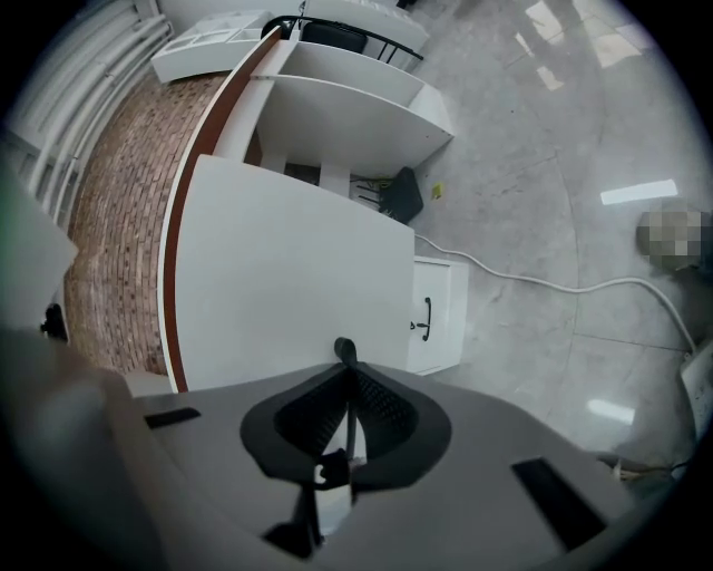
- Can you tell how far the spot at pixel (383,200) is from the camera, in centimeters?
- 87.3cm
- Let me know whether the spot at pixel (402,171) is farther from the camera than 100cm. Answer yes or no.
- no
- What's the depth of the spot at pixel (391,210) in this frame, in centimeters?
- 83.8cm
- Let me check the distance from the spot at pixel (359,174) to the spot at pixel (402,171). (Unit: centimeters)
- 22.9cm
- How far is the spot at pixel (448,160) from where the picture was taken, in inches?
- 20.1in
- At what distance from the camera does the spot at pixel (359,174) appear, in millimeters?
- 808mm
